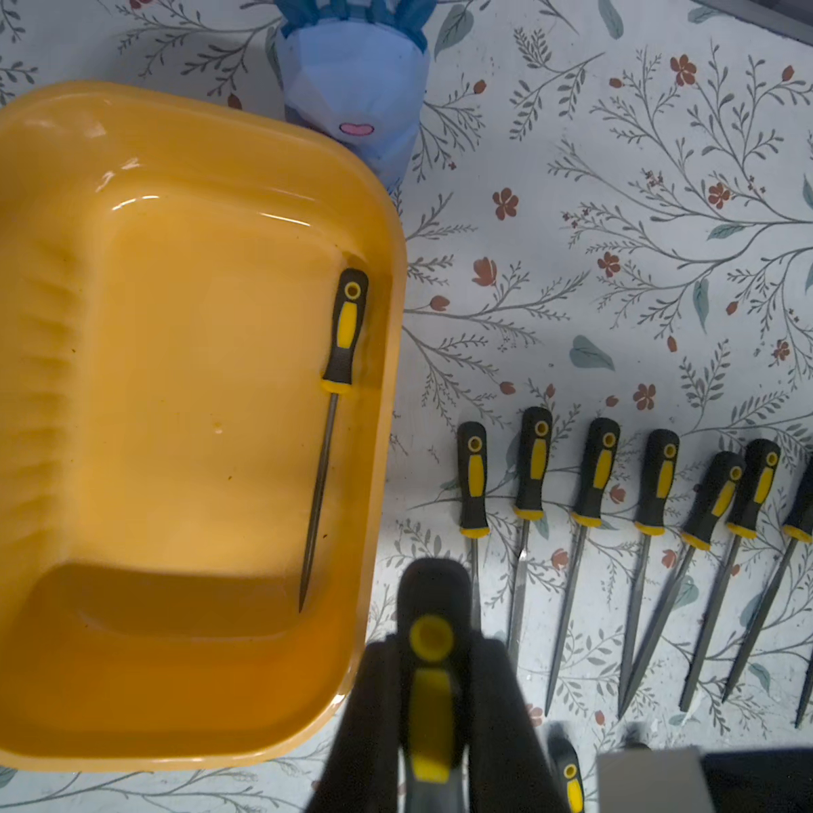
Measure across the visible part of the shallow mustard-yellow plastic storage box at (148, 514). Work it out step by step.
True span ≈ 24.6 cm
Edges: (122, 768), (192, 101)
Span in the image = sqrt((192 - 122)^2 + (768 - 101)^2) = 671 px
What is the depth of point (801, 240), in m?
0.307
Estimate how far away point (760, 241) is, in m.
0.301
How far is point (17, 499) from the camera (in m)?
0.197
